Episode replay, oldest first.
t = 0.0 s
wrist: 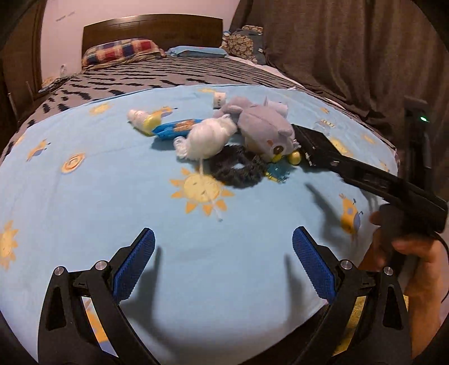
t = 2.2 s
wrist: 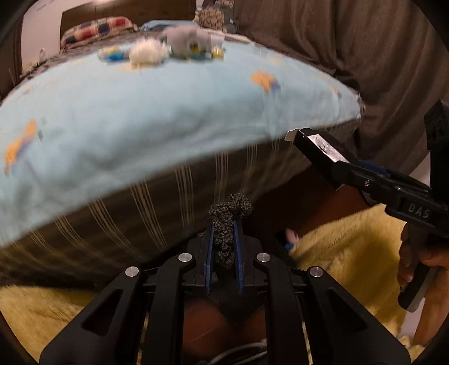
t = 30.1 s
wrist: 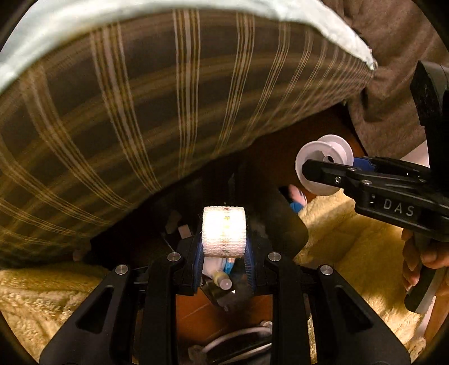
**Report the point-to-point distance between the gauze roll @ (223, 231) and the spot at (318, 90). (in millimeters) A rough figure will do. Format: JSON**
{"result_mm": 234}

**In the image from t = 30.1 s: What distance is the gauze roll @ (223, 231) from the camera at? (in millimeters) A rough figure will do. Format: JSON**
{"result_mm": 95}

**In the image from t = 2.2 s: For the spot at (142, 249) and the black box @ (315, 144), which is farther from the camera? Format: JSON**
{"result": "spot at (142, 249)"}

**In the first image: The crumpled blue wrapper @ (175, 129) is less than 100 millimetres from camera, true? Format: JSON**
{"result": false}

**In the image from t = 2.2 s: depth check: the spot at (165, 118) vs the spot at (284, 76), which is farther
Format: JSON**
{"result": "spot at (284, 76)"}

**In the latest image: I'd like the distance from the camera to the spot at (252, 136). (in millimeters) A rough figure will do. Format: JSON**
{"result_mm": 203}

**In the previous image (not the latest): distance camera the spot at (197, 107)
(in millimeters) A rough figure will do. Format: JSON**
{"result_mm": 141}

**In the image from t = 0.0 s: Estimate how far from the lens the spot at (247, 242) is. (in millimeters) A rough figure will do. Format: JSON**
{"result_mm": 139}

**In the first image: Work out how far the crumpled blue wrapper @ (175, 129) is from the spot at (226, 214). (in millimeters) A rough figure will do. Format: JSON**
{"result_mm": 123}

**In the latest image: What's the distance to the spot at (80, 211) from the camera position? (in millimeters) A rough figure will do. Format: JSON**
{"result_mm": 103}

